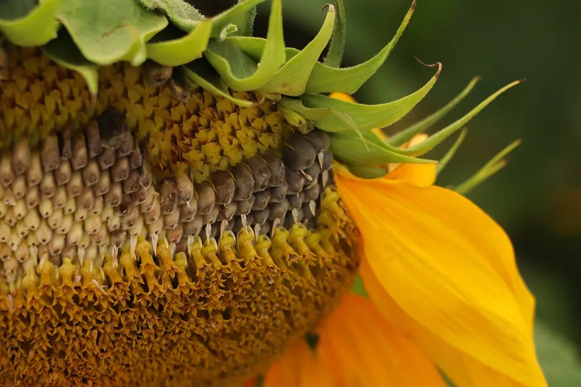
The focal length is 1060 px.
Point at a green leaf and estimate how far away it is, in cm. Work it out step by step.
Location: (365, 110)
Edge pixels: (299, 112), (433, 85)
Size in the image = √((433 − 299)² + (112 − 85)²) = 137 px
Actual size ≈ 3.2 cm
Distance from the camera = focal length × actual size / size in the image = 1060 × 3.2 / 137 = 24.8 cm
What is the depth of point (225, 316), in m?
0.274
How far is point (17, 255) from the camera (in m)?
0.239
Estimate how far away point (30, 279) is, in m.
0.242
